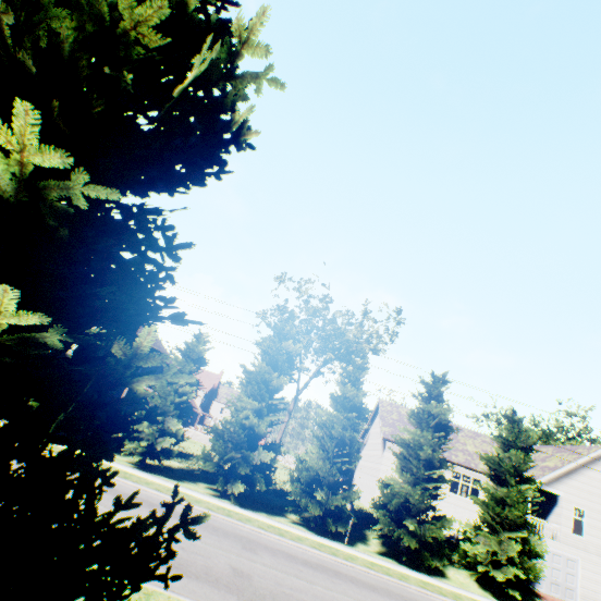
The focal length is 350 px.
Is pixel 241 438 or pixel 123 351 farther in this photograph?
pixel 241 438

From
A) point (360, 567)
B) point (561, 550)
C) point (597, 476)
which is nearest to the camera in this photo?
point (360, 567)

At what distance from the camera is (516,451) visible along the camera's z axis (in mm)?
21702

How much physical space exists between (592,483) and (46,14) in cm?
3747

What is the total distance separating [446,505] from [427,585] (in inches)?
603

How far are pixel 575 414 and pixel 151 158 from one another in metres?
53.2

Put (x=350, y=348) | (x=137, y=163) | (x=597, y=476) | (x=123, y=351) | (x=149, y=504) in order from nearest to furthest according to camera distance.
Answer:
(x=123, y=351) < (x=137, y=163) < (x=149, y=504) < (x=597, y=476) < (x=350, y=348)

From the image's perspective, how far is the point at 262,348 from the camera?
2351cm

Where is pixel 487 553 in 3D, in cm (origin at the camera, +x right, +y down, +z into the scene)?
(1131, 1536, 2004)

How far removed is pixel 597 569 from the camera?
77.4 feet

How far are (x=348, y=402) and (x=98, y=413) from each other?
20067 millimetres

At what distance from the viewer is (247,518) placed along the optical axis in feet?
55.2

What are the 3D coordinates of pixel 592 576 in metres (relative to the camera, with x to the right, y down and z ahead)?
(20.92, 19.77, 23.42)

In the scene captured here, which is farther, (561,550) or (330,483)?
(561,550)

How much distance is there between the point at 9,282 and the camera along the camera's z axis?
3.23 meters

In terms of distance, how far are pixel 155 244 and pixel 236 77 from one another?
1701 mm

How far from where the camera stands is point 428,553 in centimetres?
1817

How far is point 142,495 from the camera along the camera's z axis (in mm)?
14939

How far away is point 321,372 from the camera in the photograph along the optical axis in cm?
4635

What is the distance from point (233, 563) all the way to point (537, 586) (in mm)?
25293

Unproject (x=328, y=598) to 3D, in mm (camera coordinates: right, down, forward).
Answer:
(884, 9521, 10596)

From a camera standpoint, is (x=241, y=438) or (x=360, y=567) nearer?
(x=360, y=567)

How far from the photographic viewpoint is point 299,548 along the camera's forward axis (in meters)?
15.3
